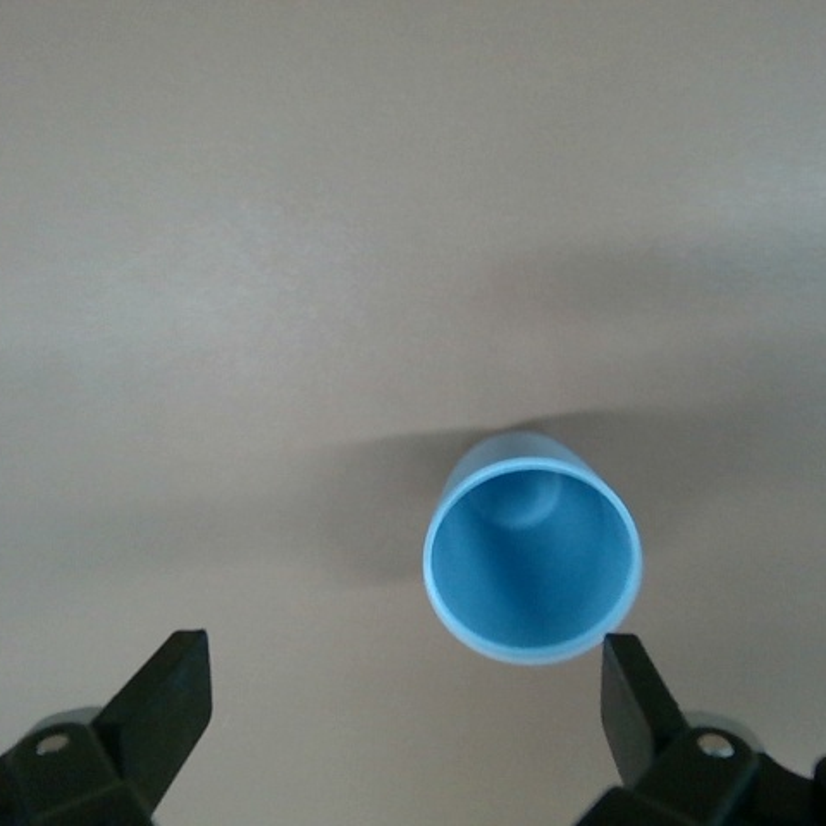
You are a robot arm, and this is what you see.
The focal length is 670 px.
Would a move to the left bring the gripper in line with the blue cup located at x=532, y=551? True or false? false
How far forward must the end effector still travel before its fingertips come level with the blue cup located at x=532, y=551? 14.9 cm
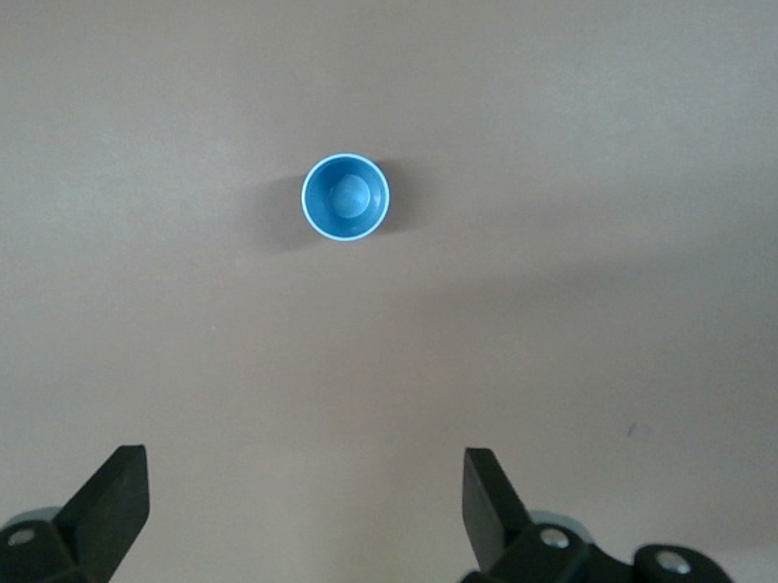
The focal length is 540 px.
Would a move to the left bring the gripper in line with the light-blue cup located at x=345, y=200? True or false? false
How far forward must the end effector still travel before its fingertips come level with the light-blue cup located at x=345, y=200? 42.2 cm
